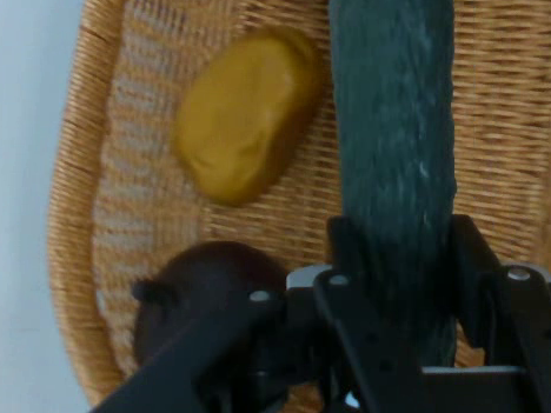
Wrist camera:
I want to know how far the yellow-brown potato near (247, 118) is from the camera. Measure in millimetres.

300

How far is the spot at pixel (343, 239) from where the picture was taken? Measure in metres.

0.18

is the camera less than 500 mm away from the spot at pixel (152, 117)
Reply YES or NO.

YES

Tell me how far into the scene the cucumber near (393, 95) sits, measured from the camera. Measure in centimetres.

17

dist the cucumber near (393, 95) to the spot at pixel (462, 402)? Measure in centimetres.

8

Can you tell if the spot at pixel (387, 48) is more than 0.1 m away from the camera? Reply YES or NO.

YES

